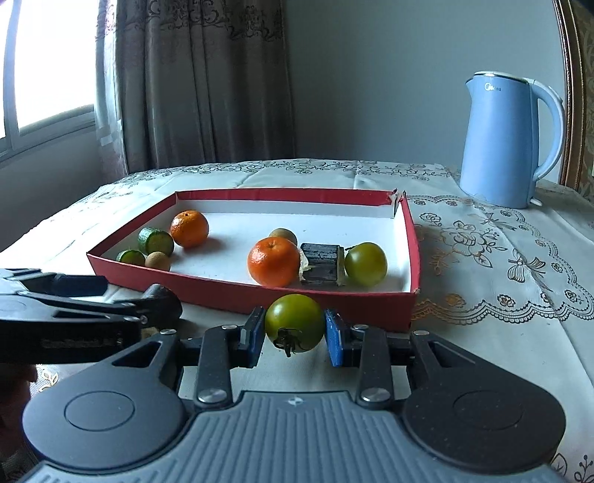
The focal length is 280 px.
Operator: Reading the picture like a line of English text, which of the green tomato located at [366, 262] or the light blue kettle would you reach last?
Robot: The light blue kettle
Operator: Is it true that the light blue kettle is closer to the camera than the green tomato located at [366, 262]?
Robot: No
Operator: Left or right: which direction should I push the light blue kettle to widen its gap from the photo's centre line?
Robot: Right
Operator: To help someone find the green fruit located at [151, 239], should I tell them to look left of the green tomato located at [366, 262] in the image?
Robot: Yes
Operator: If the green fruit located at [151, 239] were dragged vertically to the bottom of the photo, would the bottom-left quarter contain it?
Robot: Yes
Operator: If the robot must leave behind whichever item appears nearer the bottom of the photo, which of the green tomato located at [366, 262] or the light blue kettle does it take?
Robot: The light blue kettle
